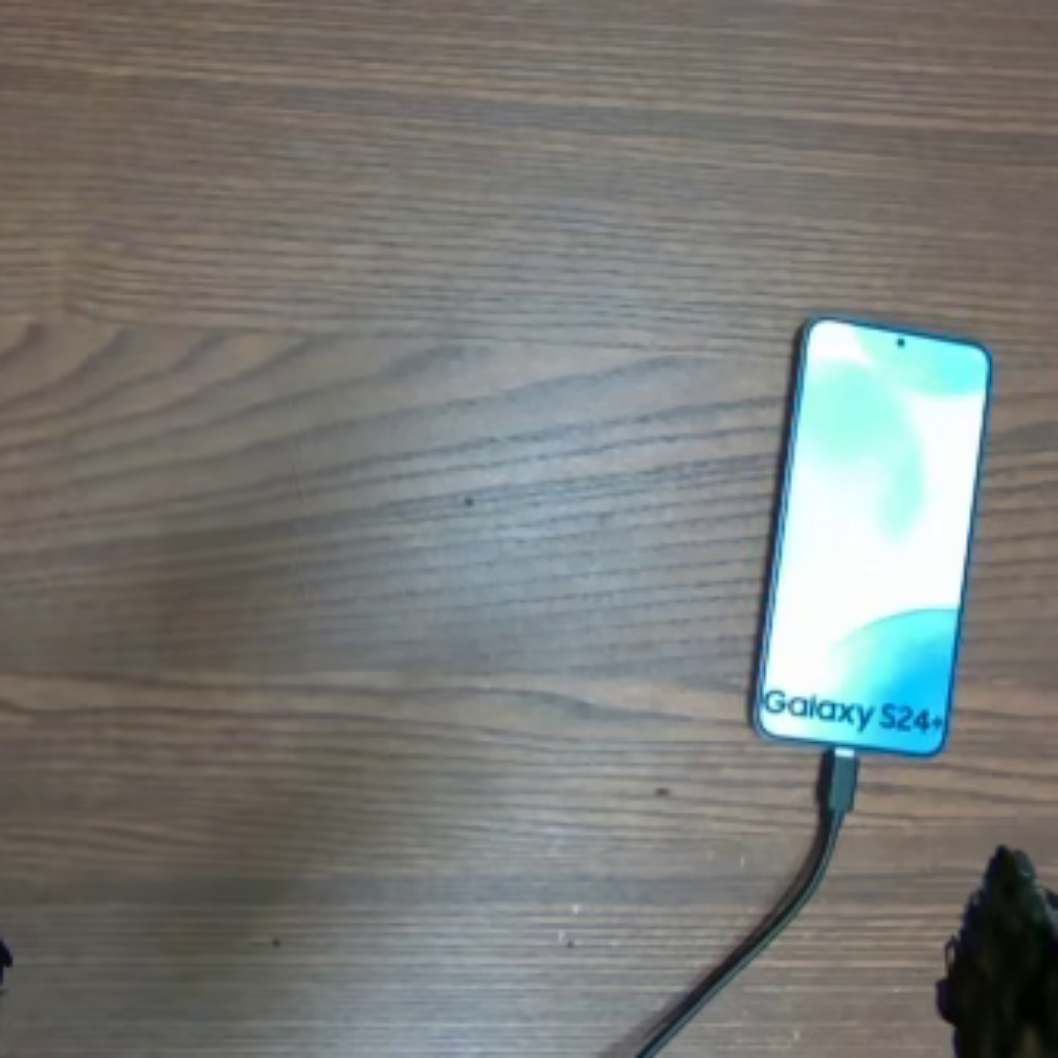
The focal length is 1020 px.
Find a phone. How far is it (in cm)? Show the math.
Pixel: (861, 616)
Edges: (848, 745), (897, 330)
Size in pixels = sqrt((897 - 848)^2 + (745 - 330)^2) = 418 px
Real size ≈ 15.7 cm
Distance = focal length * real size / size in pixels = 1020 * 15.7 / 418 = 38.3 cm
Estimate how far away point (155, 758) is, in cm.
36.0
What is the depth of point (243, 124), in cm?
36.7
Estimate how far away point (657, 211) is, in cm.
38.3
